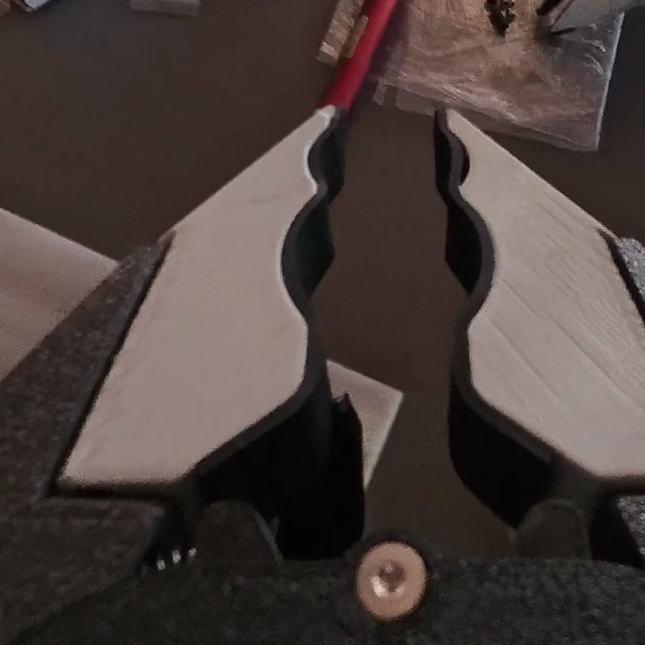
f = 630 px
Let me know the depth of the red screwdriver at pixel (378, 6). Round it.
33 centimeters
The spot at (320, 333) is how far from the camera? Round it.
30 centimeters
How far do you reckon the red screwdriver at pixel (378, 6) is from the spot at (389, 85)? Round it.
5 centimeters
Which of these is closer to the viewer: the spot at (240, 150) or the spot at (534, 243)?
The spot at (534, 243)
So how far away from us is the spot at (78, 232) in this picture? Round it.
33 centimeters
